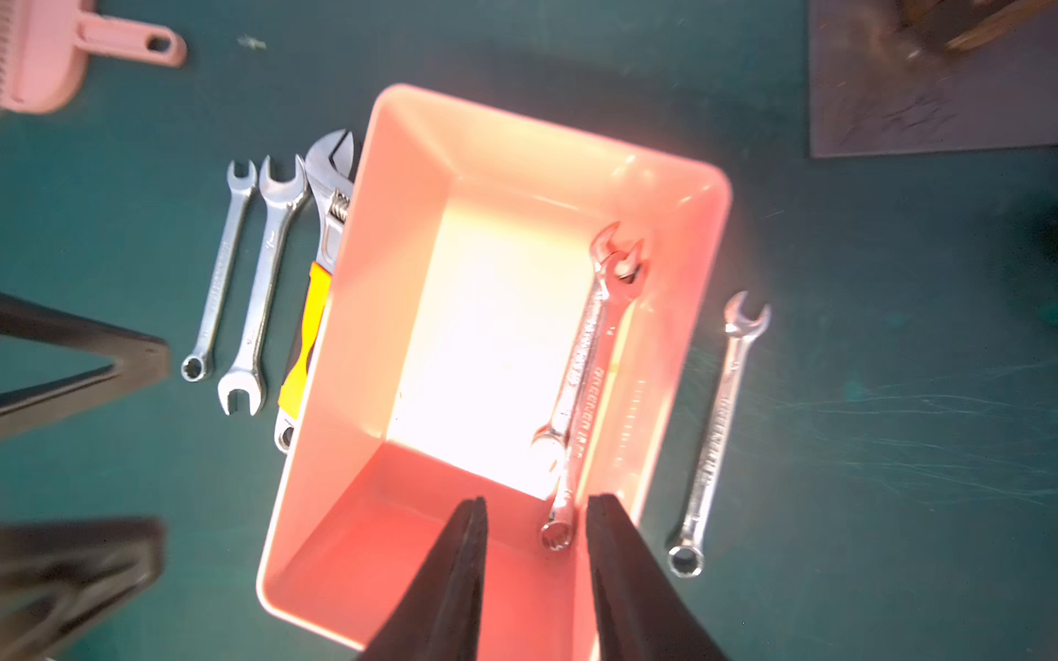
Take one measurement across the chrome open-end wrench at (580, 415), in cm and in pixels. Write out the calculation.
Physical span ≈ 18.4 cm
Opposite edges: (544, 546), (627, 252)
Apparent span = √((627 - 544)² + (546 - 252)²) = 305 px
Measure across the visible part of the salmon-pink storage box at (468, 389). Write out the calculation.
Physical span ≈ 15.8 cm
Opposite edges: (315, 349), (661, 440)
Apparent span = √((661 - 315)² + (440 - 349)²) = 358 px
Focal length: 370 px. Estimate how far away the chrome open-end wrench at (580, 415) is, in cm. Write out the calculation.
Depth = focal length × physical span / apparent span = 370 × 18.4 / 305 = 22.3 cm
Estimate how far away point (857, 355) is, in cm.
22.5
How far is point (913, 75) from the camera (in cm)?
21.9
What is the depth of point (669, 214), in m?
0.207
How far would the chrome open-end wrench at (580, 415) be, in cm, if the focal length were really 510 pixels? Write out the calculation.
Depth = focal length × physical span / apparent span = 510 × 18.4 / 305 = 30.8 cm
